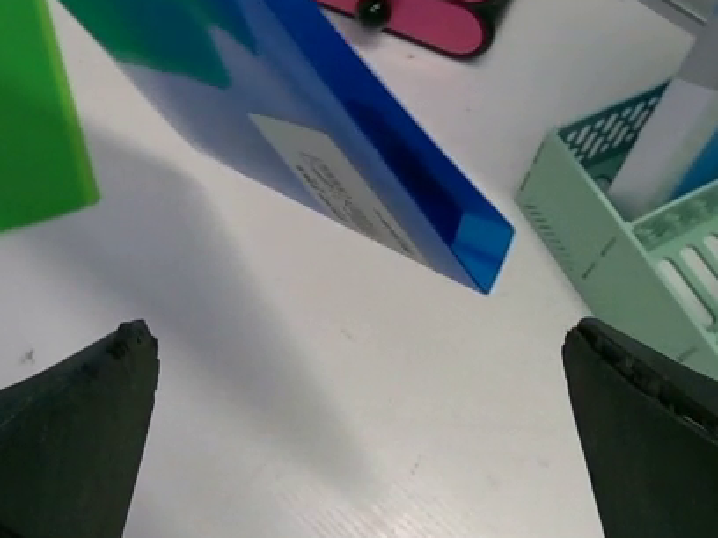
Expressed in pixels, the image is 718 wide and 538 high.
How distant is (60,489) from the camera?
0.104 metres

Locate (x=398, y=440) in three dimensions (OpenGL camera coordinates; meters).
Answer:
(0.025, -0.107, -0.439)

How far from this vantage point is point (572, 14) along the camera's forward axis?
60.4 cm

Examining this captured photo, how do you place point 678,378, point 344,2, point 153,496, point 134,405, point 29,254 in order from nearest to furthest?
point 678,378, point 134,405, point 153,496, point 29,254, point 344,2

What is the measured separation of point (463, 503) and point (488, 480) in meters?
0.021

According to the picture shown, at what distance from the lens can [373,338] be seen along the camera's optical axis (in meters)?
0.467

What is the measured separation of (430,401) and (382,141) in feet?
1.007

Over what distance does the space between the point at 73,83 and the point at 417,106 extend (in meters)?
0.275

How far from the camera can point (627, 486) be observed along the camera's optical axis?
0.382 ft

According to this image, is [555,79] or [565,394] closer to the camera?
[565,394]

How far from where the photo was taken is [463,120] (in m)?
0.547

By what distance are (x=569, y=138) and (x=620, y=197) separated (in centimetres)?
6.3

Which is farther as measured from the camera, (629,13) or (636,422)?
(629,13)

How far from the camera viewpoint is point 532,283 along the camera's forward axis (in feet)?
1.606

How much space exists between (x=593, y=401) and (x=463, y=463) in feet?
1.045

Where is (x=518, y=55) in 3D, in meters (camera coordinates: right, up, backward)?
(0.136, 0.183, -0.580)

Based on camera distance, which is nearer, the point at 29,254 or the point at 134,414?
the point at 134,414

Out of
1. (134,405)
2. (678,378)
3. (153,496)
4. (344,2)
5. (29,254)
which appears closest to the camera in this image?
(678,378)

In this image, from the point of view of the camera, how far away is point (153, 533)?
0.408 meters

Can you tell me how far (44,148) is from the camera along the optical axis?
513mm

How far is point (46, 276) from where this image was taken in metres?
0.471

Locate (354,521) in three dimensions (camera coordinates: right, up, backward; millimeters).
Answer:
(-2, -149, -416)

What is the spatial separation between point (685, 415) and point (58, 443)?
0.293 ft
